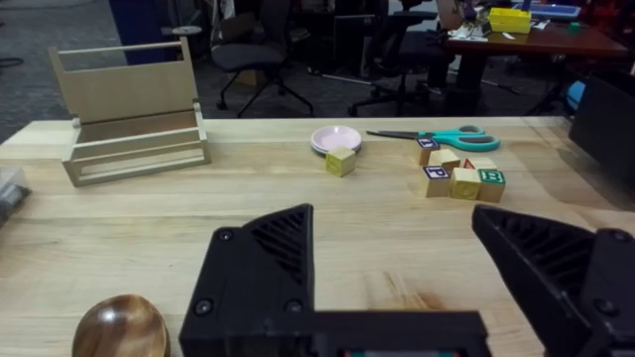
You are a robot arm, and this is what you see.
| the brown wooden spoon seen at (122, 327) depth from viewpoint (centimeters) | 30.8 |
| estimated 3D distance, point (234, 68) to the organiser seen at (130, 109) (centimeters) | 180.4 |
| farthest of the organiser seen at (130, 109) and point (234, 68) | point (234, 68) |
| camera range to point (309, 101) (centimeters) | 288.2 |
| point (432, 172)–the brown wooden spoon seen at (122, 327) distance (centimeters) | 38.0 |
